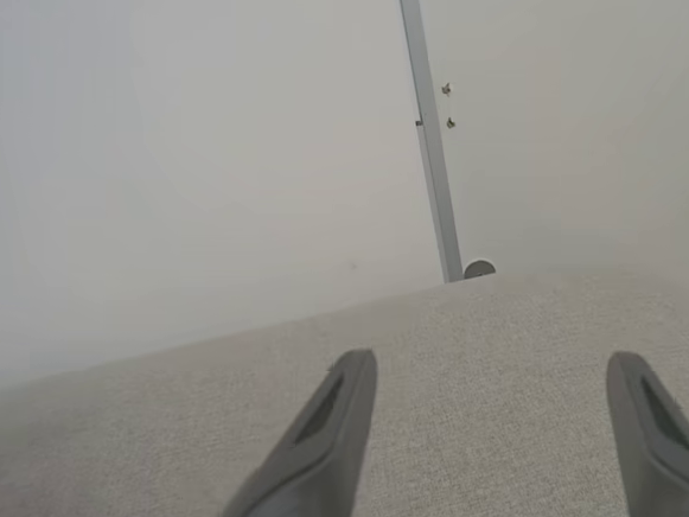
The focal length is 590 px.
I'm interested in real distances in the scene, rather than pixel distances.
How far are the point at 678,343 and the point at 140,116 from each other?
51.7cm

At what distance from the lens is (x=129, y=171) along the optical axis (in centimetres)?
63.1

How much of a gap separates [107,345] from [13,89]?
263mm

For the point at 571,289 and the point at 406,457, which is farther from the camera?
the point at 571,289

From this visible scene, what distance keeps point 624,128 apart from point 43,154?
63.3 centimetres

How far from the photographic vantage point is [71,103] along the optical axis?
0.60 meters

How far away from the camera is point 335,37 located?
598 millimetres

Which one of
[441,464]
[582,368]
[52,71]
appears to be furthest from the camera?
[52,71]

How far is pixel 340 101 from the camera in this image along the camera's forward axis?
0.62 metres

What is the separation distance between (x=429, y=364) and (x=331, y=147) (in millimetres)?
324

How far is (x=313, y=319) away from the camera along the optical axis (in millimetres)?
483

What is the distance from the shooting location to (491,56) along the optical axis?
0.65 metres

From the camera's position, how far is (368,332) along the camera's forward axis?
1.436ft

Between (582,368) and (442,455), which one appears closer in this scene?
(442,455)

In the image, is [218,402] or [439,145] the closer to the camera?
[218,402]

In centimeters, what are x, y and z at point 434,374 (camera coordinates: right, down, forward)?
(5.6, 7.2, 36.5)

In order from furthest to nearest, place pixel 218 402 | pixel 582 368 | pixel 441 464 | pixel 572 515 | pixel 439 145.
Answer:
pixel 439 145 > pixel 218 402 > pixel 582 368 > pixel 441 464 > pixel 572 515

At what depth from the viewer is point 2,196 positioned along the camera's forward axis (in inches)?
24.83

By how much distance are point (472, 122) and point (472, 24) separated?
108mm

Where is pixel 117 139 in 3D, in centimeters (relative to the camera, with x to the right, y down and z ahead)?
(-20.7, -11.2, 61.9)

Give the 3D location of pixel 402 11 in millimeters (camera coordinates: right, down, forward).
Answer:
(59, -249, 598)

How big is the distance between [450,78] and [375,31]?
10.8 cm

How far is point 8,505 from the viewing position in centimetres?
34.7
